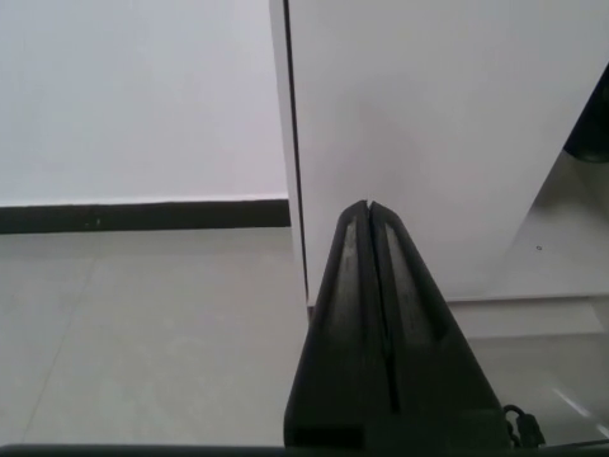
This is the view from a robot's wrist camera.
The distance from the camera to pixel (131,104) is 0.665 m.
Pixel (215,279) sits 0.786 m from the camera.
Pixel (185,367) is at a depth of 0.689 m.
The camera is separated from pixel (551,41) by 0.297 m.
